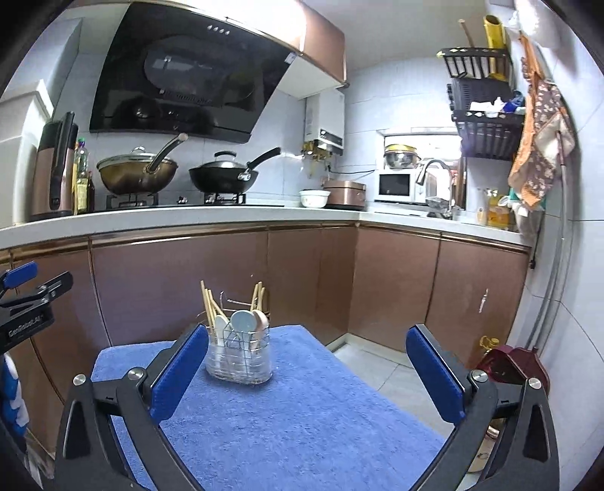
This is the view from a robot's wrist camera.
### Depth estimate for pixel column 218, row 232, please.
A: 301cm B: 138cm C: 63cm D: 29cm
C: 63cm

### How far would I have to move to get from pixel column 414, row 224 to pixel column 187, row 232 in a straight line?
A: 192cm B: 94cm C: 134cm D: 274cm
B: 94cm

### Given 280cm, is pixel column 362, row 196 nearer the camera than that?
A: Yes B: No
A: Yes

